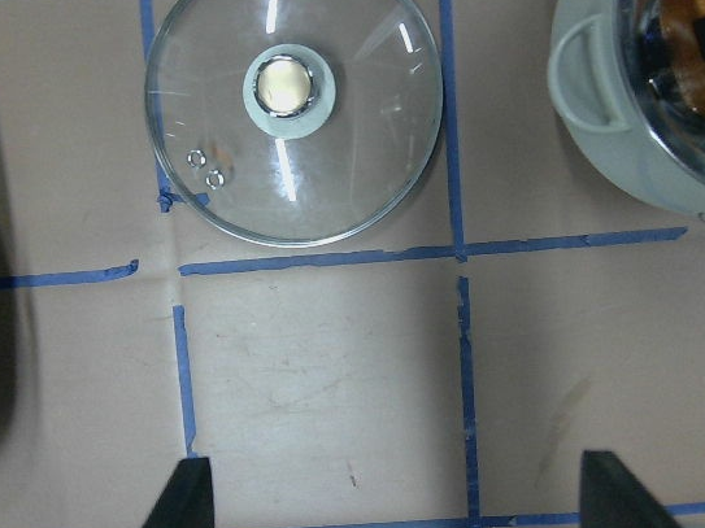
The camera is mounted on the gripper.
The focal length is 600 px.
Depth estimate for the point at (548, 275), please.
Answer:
The point at (548, 275) is at a depth of 504 mm.
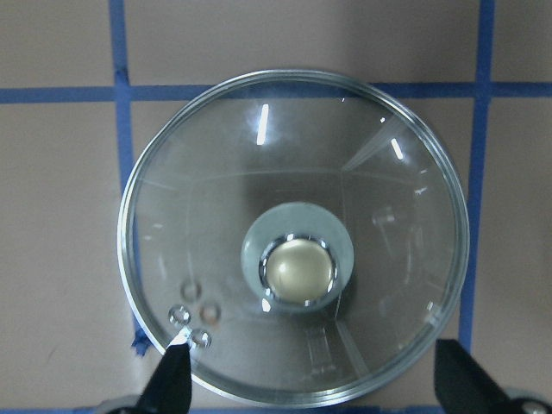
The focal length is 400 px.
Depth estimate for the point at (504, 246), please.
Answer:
The point at (504, 246) is at a depth of 286 mm.
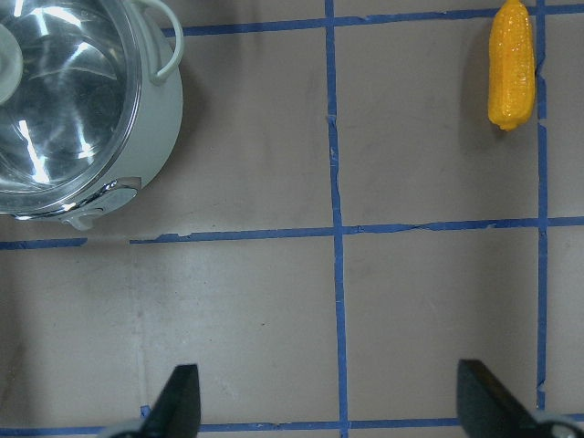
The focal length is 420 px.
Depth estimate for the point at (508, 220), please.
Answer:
The point at (508, 220) is at a depth of 494 mm.
